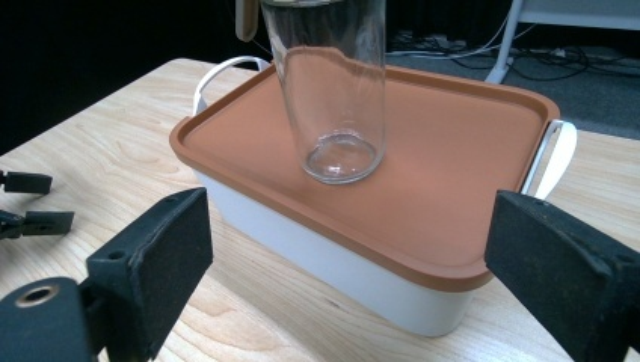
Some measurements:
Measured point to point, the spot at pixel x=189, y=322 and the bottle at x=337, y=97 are 8.1 in apart.
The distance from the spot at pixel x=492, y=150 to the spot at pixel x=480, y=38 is 72.3 in.
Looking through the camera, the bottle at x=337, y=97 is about 6.8 in away.
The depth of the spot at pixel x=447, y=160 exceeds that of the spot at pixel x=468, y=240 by 1.7 in.
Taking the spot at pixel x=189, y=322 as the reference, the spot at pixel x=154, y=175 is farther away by 5.6 in.
